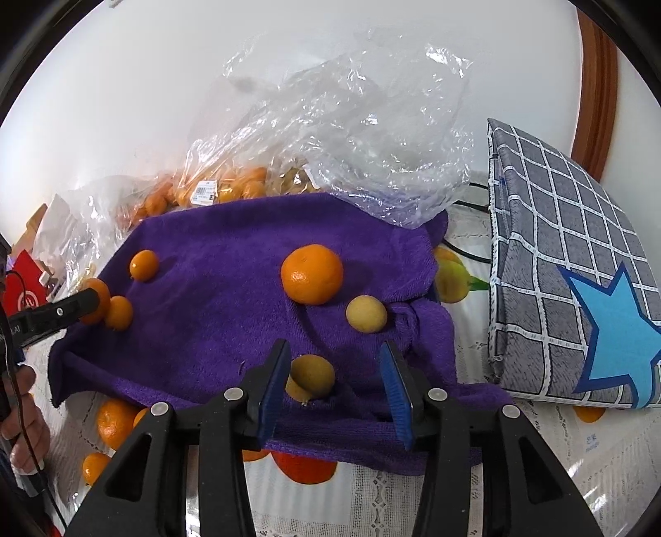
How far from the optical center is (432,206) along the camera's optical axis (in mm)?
185

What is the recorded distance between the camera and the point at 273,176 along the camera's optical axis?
0.965 feet

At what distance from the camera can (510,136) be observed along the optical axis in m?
0.215

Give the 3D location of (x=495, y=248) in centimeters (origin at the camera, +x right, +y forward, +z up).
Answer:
(13.0, 17.5, 2.6)

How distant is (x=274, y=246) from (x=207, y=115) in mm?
286

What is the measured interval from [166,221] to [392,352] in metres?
0.296

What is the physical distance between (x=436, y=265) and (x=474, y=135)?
318 mm

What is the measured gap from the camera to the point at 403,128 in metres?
0.205

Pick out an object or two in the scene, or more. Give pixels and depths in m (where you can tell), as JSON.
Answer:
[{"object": "small yellow fruit", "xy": [310, 378], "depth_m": 0.120}, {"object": "mandarin", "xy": [312, 274], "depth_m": 0.161}, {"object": "blue star", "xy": [621, 334]}, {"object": "towel", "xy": [215, 289], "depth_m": 0.202}]

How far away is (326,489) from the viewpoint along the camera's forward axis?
0.100 m

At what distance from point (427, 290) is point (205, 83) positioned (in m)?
0.434

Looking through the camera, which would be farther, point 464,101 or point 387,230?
point 464,101

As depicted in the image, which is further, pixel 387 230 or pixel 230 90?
pixel 230 90

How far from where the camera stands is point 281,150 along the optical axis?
0.299m

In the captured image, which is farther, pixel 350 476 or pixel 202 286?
pixel 202 286

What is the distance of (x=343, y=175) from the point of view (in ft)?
0.746

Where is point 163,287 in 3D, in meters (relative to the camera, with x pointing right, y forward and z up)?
(-0.171, 0.213, -0.007)

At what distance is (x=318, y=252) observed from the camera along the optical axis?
0.166 meters
